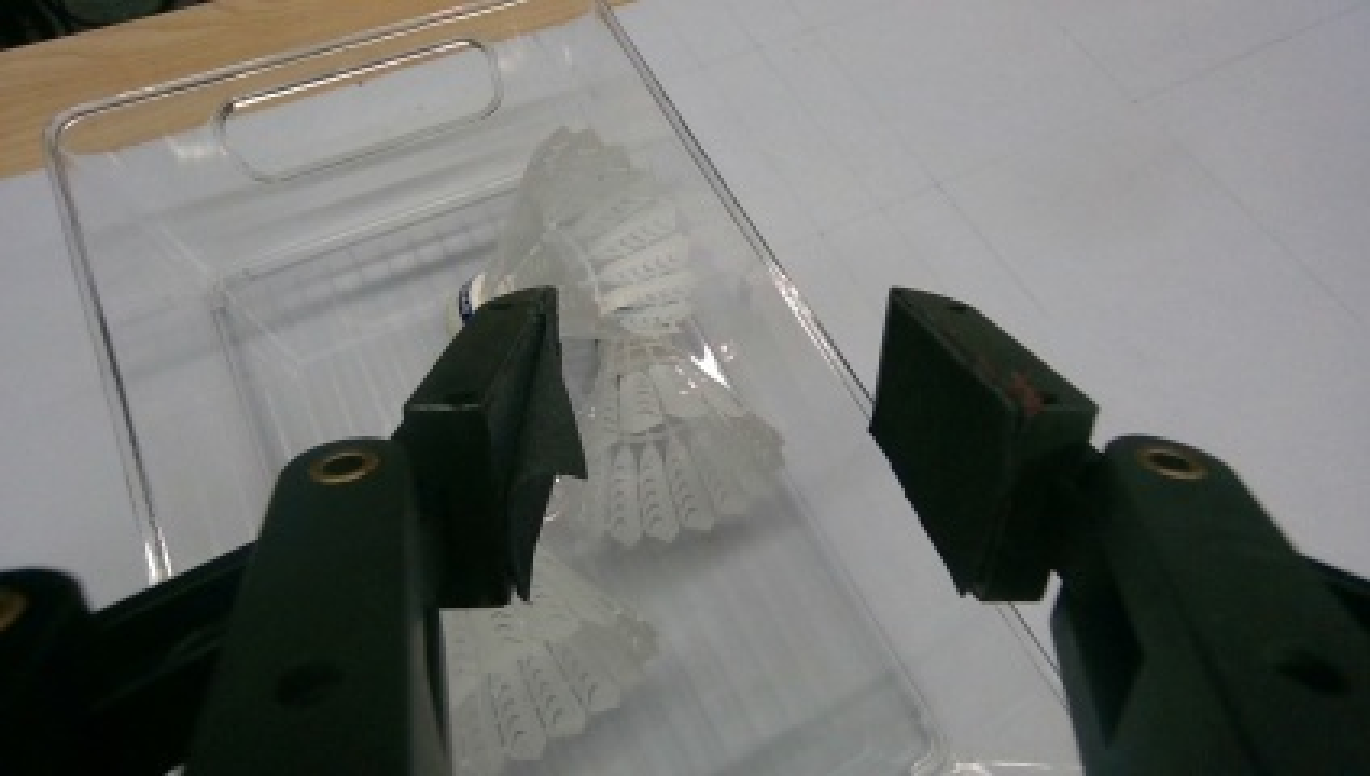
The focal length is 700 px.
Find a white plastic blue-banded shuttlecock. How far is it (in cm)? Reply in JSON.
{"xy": [592, 240], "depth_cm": 22.9}
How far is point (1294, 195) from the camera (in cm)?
31.3
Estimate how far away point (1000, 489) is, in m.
0.083
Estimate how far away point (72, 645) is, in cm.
6.0
